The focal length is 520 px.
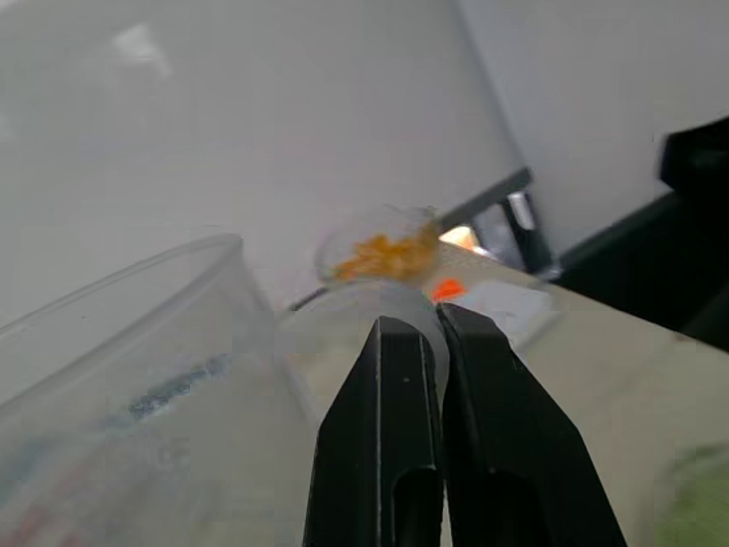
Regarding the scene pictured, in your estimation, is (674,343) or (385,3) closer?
(674,343)

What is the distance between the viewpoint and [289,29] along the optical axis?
31.67 inches

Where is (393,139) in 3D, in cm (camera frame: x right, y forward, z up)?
(4.7, 86.0, 22.1)

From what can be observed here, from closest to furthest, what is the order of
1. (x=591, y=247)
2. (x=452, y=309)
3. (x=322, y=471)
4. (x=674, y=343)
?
1. (x=322, y=471)
2. (x=452, y=309)
3. (x=674, y=343)
4. (x=591, y=247)

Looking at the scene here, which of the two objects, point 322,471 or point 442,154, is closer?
point 322,471

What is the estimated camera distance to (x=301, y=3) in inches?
31.50

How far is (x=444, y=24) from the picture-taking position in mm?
846

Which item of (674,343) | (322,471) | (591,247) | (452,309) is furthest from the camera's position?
(591,247)

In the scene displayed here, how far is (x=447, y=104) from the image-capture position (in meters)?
0.874

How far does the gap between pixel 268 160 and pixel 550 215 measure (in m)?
0.536

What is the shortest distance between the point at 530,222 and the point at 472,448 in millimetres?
959

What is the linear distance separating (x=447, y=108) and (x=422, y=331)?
85.1cm

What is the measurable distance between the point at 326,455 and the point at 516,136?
3.105ft

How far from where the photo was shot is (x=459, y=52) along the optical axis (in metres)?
0.862

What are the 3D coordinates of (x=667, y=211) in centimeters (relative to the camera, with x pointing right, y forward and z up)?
(46.1, 79.4, 9.4)

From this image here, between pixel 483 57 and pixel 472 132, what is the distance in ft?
0.401

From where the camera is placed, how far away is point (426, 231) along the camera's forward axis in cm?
63.4

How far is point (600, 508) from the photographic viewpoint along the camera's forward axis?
0.059 meters

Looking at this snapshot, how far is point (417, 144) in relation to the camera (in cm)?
87.3

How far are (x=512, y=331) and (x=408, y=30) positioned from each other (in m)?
0.593

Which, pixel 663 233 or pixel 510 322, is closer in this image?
pixel 510 322

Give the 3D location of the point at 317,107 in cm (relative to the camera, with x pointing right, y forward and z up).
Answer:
(-7.5, 82.5, 26.3)

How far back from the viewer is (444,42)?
0.852m
